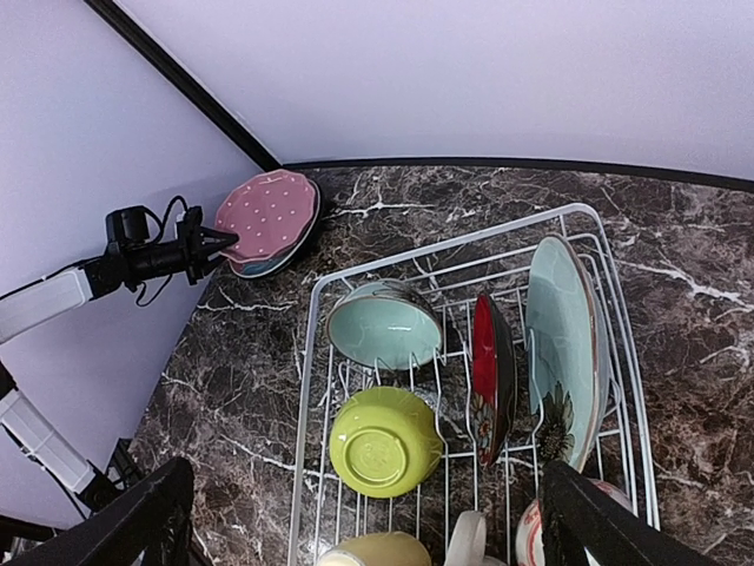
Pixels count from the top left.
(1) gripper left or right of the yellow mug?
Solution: left
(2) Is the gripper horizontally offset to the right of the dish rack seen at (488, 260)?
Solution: nope
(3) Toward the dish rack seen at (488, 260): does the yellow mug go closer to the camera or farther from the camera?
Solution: farther
